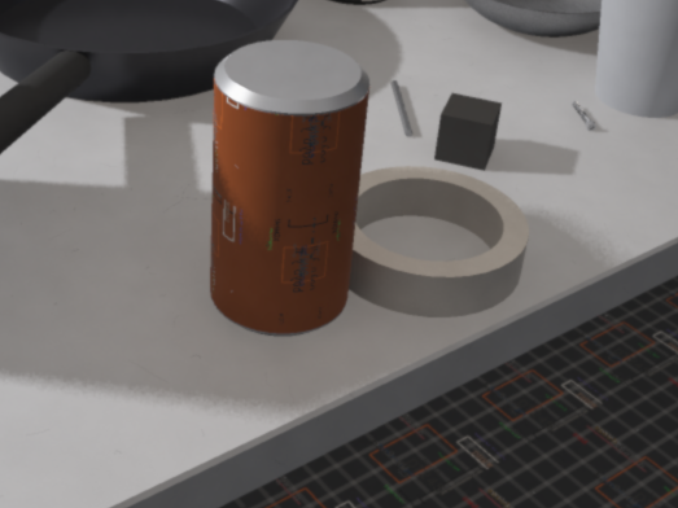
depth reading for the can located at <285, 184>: 18.1 inches
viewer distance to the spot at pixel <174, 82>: 26.6 inches
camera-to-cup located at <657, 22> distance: 26.7 inches
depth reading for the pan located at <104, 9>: 31.1 inches
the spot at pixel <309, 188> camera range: 18.2 inches
